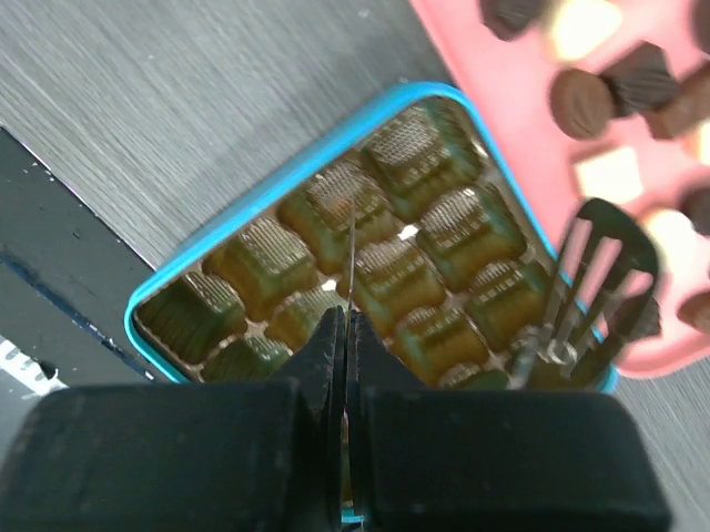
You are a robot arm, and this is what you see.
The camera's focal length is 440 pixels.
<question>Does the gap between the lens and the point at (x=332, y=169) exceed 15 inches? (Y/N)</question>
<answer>N</answer>
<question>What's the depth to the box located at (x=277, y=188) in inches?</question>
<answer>6.8 inches</answer>
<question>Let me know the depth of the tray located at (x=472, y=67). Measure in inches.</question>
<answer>8.0 inches</answer>
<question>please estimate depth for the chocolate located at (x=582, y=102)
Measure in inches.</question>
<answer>7.9 inches</answer>
